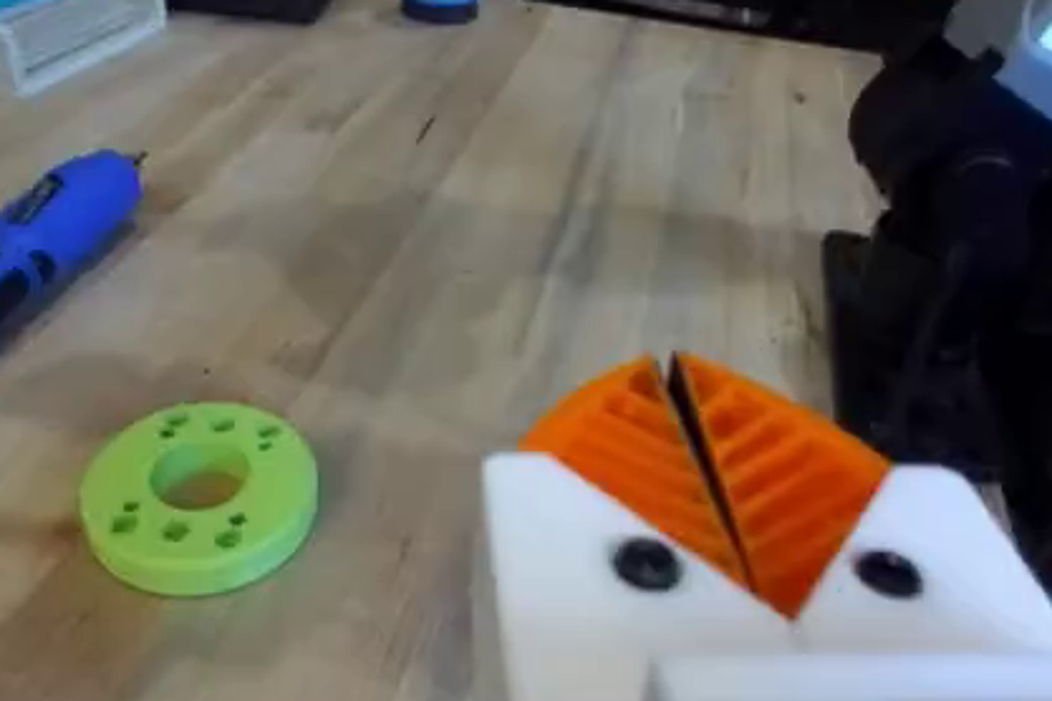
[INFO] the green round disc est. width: 88mm.
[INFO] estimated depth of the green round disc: 374mm.
